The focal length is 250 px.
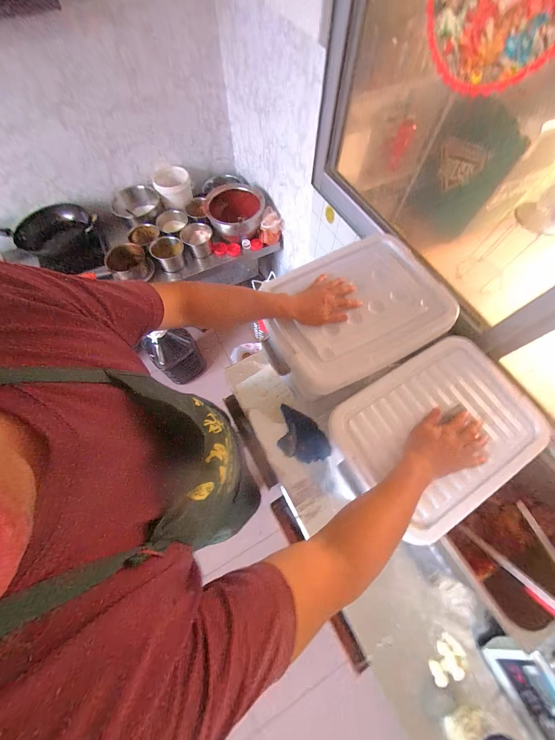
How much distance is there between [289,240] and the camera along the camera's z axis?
1288 millimetres

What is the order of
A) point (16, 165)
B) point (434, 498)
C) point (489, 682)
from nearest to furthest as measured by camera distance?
point (434, 498) < point (489, 682) < point (16, 165)

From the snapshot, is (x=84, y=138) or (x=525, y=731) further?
(x=84, y=138)

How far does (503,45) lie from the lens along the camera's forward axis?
387 mm

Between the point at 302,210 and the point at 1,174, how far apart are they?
4.213 ft

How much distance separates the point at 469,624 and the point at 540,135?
219.8 cm

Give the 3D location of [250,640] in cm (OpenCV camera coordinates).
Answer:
(-2.4, 23.2, 21.4)

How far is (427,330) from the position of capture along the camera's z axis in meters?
0.56

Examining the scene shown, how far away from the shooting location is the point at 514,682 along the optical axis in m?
0.50

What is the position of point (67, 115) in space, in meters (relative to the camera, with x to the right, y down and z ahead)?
(-0.840, -1.016, 0.994)

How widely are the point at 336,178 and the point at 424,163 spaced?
1.28 metres

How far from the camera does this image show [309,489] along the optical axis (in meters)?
0.66

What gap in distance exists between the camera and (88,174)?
1.18m

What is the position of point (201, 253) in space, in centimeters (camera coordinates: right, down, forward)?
(-38.6, -59.4, 127.1)

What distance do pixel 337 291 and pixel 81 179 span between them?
140.8 centimetres

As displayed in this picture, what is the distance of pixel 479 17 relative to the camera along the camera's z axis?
39.2 cm

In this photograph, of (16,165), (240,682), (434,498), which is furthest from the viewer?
(16,165)

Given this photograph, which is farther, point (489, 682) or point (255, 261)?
point (255, 261)

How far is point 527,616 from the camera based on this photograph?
0.46 m

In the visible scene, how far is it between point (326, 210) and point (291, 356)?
2.239 feet

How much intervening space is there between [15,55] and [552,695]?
221.5 centimetres

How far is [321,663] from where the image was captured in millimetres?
1022

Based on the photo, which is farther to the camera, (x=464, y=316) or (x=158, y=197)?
(x=158, y=197)
